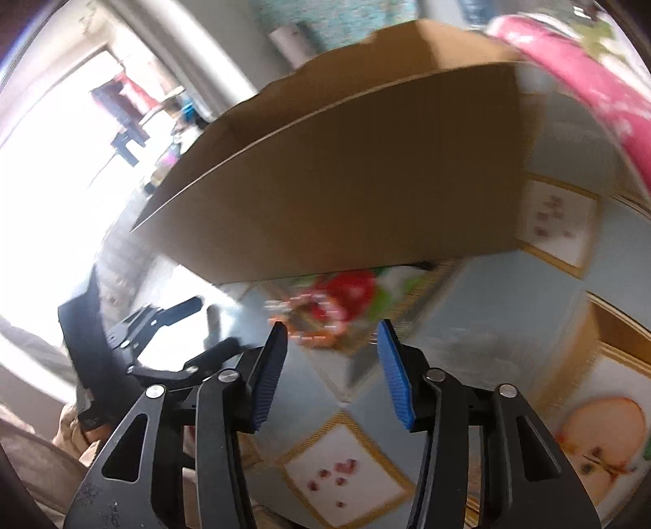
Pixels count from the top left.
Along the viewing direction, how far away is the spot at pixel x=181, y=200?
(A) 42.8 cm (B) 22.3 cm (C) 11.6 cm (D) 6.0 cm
C
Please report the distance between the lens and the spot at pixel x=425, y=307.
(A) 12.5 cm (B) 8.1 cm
A
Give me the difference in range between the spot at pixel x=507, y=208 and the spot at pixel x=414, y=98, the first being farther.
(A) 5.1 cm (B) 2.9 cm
B
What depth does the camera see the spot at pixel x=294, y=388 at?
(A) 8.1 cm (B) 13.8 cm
B
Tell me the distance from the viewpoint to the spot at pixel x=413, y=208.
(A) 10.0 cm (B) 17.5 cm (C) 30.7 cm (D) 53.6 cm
A
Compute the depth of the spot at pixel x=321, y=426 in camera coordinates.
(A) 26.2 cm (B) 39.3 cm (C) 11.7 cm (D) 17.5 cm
C
